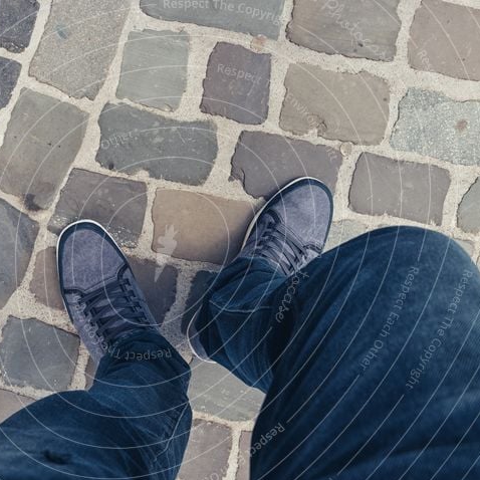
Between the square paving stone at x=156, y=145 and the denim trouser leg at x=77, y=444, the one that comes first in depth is the denim trouser leg.
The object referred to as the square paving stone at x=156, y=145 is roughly 0.160 m long.
